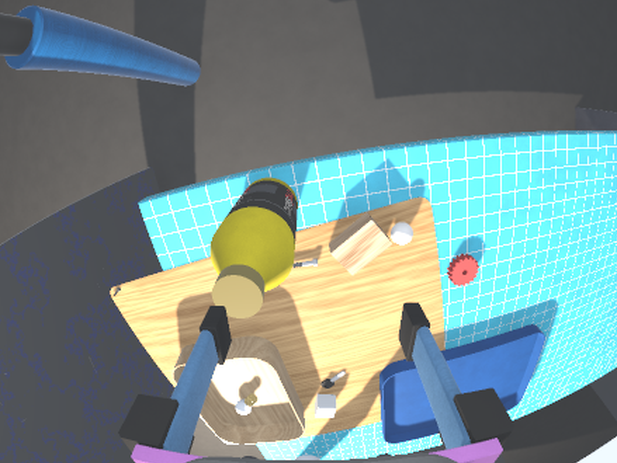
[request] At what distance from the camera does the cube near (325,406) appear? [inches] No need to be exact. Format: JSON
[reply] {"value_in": 17}
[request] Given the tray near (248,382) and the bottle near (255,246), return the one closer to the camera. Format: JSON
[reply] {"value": "bottle"}
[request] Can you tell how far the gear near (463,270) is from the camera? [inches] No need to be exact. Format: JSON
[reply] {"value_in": 14}
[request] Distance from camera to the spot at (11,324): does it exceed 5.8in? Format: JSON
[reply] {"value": true}
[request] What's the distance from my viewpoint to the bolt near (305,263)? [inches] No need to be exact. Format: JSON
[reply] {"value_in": 14}
